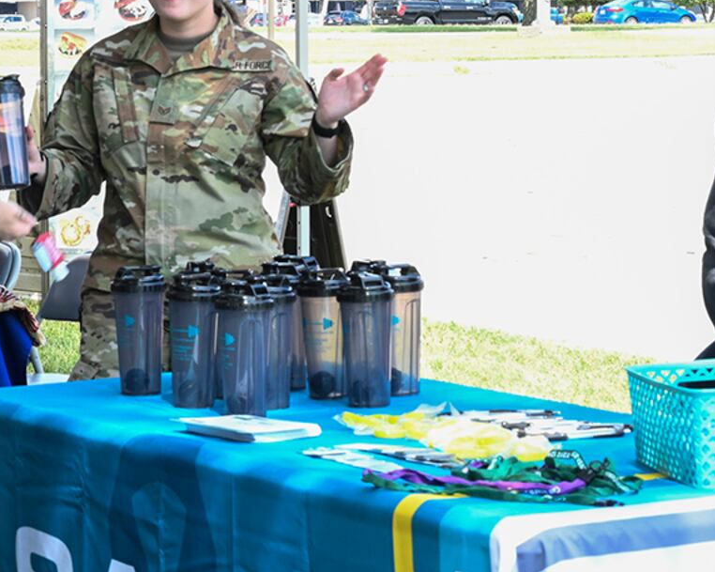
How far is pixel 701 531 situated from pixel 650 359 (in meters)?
5.79

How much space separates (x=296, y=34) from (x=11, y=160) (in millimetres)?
3712

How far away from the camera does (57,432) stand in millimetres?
3270

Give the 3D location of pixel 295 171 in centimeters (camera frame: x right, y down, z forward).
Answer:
(-14, -26, 403)

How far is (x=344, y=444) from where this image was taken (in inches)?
116

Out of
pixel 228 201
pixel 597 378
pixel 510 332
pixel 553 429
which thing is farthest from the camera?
pixel 510 332

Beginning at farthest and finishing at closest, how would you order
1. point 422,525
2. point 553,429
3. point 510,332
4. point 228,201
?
point 510,332 → point 228,201 → point 553,429 → point 422,525

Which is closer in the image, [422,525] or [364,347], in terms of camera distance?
[422,525]

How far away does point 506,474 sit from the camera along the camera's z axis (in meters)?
2.64

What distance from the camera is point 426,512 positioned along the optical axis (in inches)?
99.1

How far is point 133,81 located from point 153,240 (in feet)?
1.26

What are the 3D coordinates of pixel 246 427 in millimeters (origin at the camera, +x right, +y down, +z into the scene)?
(-191, 243, 3004)

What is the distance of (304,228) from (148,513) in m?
3.50

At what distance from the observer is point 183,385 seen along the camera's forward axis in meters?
3.28

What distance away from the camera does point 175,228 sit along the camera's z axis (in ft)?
13.2

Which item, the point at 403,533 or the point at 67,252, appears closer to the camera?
the point at 403,533

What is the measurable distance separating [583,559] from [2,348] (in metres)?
3.06

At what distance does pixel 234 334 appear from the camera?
312 cm

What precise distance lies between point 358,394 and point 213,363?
11.0 inches

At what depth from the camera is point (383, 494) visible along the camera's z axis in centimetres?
263

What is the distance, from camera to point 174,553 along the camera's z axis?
3.03 metres

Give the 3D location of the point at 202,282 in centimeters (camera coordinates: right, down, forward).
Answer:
(-28, -1, 321)

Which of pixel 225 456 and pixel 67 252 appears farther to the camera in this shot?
pixel 67 252
